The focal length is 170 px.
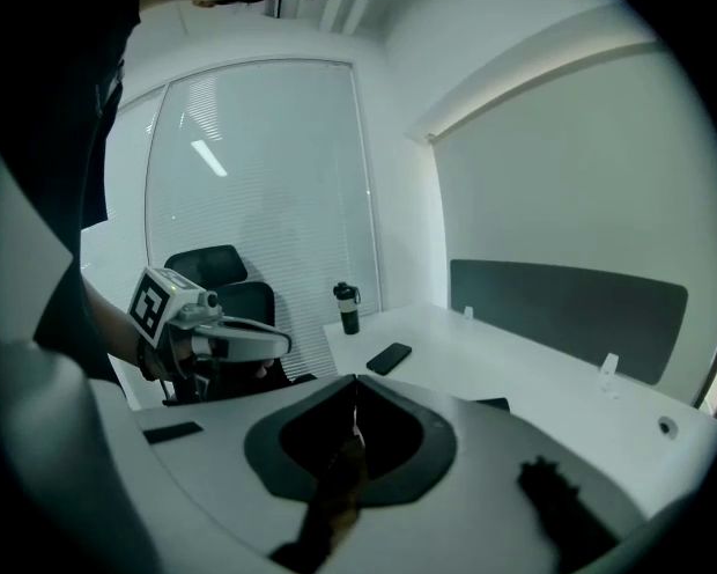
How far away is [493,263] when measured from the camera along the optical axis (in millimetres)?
527

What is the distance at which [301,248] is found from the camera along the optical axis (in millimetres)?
799

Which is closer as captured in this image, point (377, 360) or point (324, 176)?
point (377, 360)

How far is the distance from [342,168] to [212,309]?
905 millimetres

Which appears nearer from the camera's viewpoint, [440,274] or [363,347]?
[363,347]

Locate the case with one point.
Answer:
(492,403)

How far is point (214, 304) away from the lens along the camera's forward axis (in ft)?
0.619

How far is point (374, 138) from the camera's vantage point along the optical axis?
0.811 metres

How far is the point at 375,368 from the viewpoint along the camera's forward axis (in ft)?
1.512

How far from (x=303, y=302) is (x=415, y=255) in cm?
66.3

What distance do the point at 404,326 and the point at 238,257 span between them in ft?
2.447

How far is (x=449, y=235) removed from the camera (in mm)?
925

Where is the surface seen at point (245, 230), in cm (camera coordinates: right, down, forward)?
(-52.5, -26.3, 70.9)

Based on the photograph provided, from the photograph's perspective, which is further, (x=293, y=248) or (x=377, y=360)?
(x=293, y=248)

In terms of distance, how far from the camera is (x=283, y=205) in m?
0.747

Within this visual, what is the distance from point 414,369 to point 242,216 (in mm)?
927

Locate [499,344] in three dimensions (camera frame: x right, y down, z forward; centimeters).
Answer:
(45.3, 18.4, 45.8)

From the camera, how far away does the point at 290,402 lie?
0.072 m
